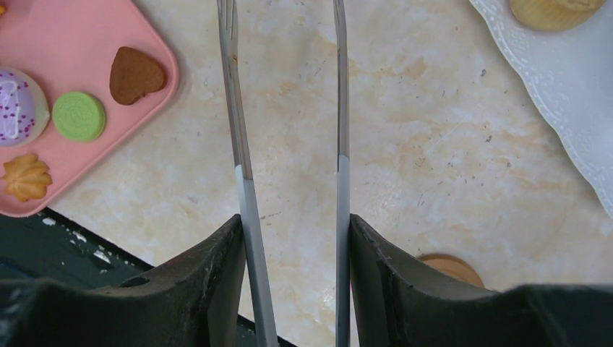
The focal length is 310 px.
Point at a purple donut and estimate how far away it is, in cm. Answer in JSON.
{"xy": [24, 108], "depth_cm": 25.5}
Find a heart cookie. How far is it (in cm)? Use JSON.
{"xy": [136, 71], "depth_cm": 26.5}
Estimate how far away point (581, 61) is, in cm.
25.6
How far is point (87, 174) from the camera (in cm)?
29.1
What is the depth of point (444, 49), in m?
0.265
